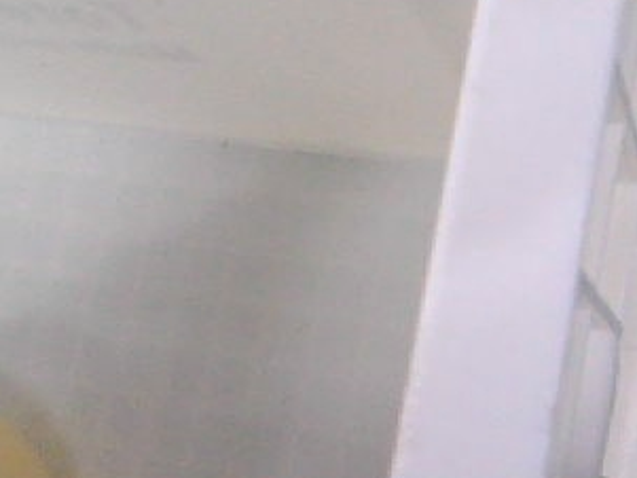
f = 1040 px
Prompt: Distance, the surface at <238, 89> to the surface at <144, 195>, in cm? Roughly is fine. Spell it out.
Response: Eight centimetres.

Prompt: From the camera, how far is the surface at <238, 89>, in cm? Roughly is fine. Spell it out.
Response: Thirty-two centimetres.

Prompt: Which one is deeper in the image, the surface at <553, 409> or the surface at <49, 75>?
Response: The surface at <49, 75>.

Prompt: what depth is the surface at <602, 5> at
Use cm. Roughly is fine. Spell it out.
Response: Eleven centimetres.

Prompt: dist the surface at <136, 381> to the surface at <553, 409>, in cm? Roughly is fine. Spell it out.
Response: Thirty centimetres.

